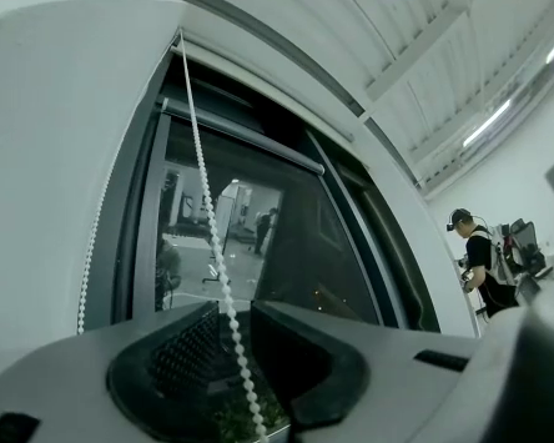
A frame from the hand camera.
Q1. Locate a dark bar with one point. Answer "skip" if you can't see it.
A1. (242, 134)

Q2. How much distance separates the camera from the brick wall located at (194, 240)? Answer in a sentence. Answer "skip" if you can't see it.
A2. skip

